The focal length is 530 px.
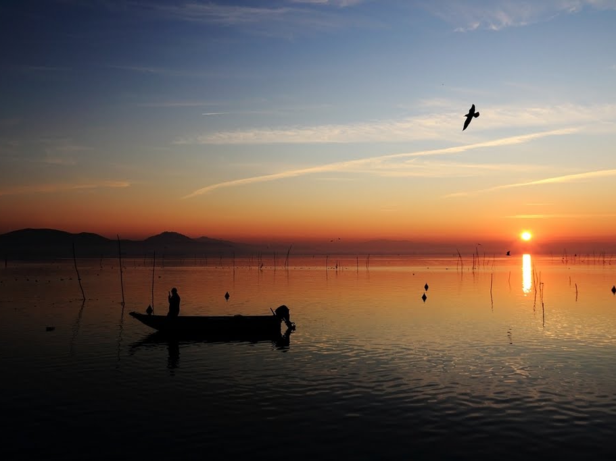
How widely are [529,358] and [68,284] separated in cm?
6799

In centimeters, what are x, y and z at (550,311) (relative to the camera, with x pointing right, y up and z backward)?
(2215, -743, -4863)

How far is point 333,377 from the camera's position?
2326cm

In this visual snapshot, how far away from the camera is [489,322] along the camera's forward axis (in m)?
41.7

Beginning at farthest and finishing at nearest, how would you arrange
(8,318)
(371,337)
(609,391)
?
(8,318) > (371,337) > (609,391)

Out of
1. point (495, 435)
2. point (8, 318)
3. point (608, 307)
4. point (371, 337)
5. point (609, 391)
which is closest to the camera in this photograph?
point (495, 435)

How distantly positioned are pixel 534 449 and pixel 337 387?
27.7ft

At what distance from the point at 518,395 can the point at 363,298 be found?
3939 centimetres

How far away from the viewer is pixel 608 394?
810 inches

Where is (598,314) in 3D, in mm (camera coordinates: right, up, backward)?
(25022, -7284, -45768)

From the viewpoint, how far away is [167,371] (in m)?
24.7

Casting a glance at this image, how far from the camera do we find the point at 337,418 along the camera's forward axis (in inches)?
692

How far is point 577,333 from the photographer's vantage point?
118ft

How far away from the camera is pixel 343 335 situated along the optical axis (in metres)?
34.3

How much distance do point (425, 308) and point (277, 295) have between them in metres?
19.8

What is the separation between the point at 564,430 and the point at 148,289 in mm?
60975

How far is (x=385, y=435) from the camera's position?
16044 millimetres

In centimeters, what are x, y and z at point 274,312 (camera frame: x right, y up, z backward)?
(-232, -579, -3717)

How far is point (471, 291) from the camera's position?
71063 mm

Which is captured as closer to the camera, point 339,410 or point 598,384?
point 339,410

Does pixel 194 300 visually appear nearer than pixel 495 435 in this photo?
No

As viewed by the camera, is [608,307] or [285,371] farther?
[608,307]

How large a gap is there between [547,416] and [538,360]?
1017 centimetres
